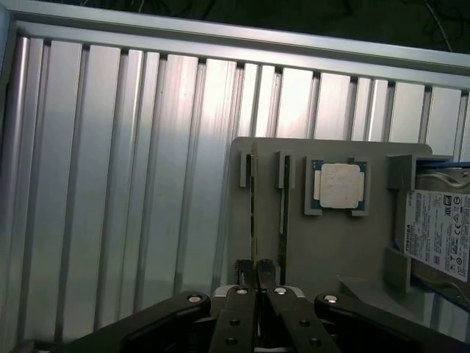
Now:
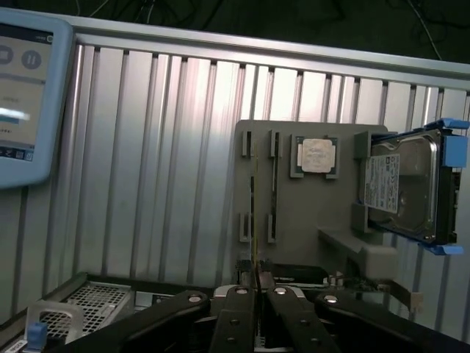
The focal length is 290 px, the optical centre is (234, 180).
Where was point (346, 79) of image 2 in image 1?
[376, 83]
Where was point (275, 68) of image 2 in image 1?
[284, 67]
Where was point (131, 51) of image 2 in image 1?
[92, 45]
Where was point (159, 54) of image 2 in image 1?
[130, 49]
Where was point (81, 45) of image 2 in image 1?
[25, 37]
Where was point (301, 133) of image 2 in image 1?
[319, 155]
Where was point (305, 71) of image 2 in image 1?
[322, 72]
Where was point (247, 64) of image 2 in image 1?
[246, 63]
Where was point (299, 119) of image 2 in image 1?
[316, 134]
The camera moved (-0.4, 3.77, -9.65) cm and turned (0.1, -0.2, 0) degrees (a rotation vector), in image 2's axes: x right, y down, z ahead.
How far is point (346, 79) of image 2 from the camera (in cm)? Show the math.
Match in image 1: (376, 83)
Lens distortion: small
Corrected for the turn = (376, 83) rotated by (-0.1, 0.2, 0) degrees = (377, 83)
Parallax in x = 377 − 346 = 31 px
Pixels from centre = 377 − 234 = 143 px
Depth = (focal length × move right − pixels from centre × move ahead) / parallax = (290 × (-0.4) − 143 × (-9.65)) / 31 = (-116 − (-1379.95)) / 31 = 1263.95 / 31 = 40.8 cm
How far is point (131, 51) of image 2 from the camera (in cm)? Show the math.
Match in image 1: (92, 45)
Lens distortion: small
Corrected for the turn = (92, 45) rotated by (-0.1, 0.2, 0) degrees = (93, 46)
Parallax in x = 93 − 131 = -38 px
Pixels from centre = 93 − 234 = -141 px
Depth = (focal length × move right − pixels from centre × move ahead) / parallax = (290 × (-0.4) − (-141) × (-9.65)) / (-38) = (-116 − 1360.65) / (-38) = -1476.65 / (-38) = 38.9 cm
